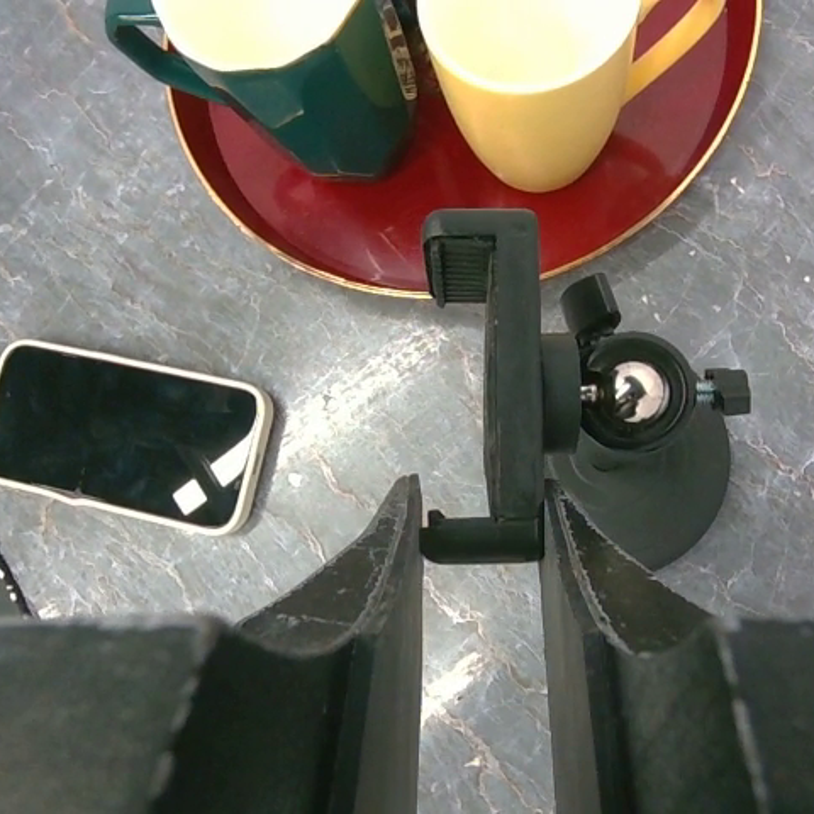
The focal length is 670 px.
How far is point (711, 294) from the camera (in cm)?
32.0
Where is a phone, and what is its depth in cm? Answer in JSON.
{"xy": [83, 428], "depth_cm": 33.1}
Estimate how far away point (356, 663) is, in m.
0.061
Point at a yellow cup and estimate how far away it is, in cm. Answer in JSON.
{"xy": [540, 75], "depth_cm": 23.3}
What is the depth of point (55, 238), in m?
0.362
